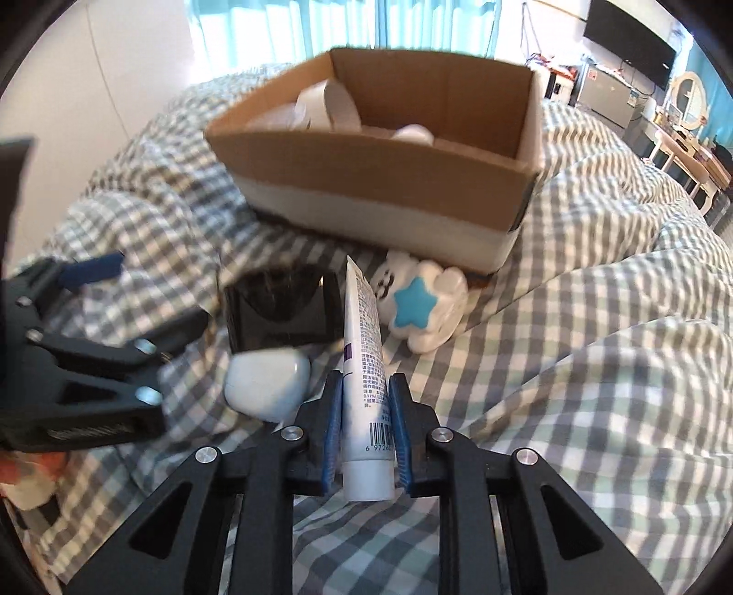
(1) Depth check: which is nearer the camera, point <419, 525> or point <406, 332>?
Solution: Point <419, 525>
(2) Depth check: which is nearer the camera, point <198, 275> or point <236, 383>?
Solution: Point <236, 383>
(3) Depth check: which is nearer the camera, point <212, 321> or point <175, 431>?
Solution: Point <175, 431>
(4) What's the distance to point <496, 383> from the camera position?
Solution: 140 mm
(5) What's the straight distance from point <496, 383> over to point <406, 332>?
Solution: 59 mm
